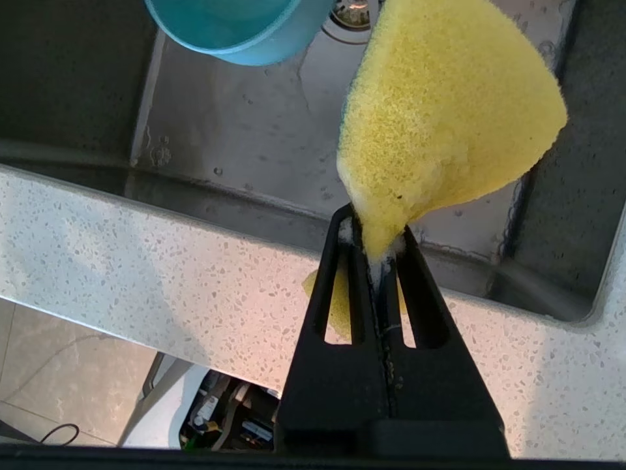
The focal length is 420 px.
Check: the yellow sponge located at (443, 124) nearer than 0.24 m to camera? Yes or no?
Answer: yes
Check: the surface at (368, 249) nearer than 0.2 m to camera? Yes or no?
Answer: yes
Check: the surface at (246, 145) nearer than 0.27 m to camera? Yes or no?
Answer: no
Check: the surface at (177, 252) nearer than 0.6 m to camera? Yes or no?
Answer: yes
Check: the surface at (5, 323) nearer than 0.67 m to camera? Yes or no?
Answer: no
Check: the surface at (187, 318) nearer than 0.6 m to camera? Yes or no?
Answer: yes
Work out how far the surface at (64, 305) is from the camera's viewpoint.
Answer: 0.336 m
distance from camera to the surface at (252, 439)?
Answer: 0.994 m
